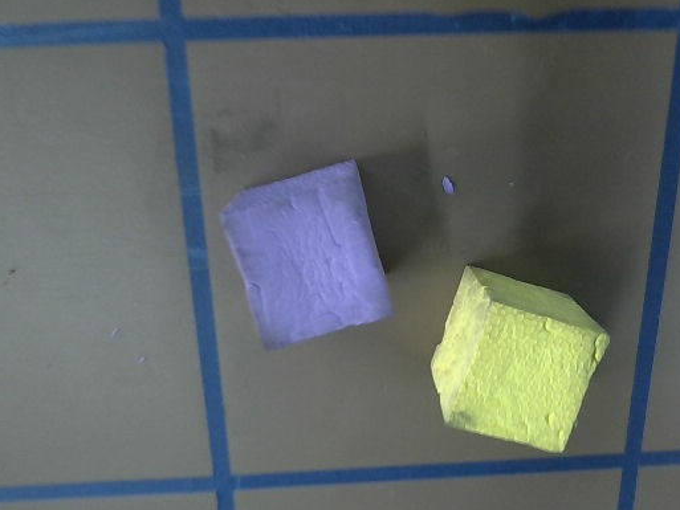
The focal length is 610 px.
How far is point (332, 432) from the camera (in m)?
0.346
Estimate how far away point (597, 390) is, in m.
0.346
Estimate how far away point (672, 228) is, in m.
0.317
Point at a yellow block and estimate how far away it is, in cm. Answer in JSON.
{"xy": [517, 357], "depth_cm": 26.7}
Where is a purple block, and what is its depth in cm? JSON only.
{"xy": [300, 231], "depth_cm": 24.7}
